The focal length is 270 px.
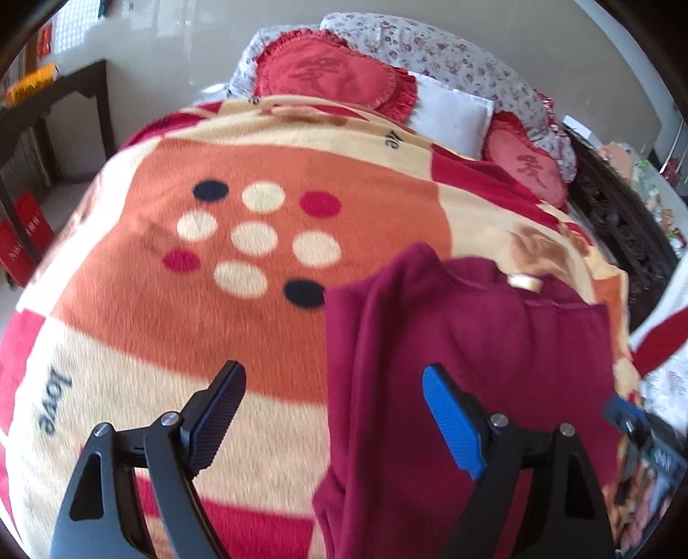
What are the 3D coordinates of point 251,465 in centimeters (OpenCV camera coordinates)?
(-5.0, 10.7, 13.4)

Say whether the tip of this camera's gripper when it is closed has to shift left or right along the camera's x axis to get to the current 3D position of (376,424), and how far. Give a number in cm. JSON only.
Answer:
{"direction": "right", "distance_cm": 2.5}

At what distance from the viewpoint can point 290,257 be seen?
8.35 inches

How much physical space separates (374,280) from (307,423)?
0.367ft

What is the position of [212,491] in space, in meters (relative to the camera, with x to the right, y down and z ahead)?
(-0.074, 0.122, 0.116)

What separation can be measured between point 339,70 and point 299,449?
2.433ft

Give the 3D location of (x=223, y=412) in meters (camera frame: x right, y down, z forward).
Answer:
(-0.040, 0.044, 0.084)

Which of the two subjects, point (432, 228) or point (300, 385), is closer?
point (300, 385)

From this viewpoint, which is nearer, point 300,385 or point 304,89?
point 300,385

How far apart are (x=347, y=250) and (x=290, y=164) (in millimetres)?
109

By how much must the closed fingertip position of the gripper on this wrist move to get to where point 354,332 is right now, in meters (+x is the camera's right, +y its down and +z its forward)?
(0.015, -0.010, 0.036)

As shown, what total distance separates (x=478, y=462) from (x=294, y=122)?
1.137 ft

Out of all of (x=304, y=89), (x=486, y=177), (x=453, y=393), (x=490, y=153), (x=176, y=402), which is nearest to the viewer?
(x=453, y=393)

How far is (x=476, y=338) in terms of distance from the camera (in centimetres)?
17.3

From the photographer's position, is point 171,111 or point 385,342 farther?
point 171,111

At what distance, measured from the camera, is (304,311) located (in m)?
0.198

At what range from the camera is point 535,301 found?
198 mm

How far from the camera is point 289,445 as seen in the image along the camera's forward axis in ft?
0.480

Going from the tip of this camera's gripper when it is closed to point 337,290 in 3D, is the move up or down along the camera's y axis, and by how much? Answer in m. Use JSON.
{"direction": "up", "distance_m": 0.037}

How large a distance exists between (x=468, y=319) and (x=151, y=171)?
0.346 meters

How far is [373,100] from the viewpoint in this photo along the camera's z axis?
19.86 inches

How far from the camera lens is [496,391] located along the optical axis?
6.12 inches

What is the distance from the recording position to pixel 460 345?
0.168 metres

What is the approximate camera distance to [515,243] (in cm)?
23.9

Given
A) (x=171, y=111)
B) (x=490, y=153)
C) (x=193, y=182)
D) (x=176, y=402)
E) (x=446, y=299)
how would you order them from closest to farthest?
(x=176, y=402) → (x=446, y=299) → (x=193, y=182) → (x=490, y=153) → (x=171, y=111)

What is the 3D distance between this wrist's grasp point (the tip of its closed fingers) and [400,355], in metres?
0.052

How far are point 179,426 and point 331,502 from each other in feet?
0.330
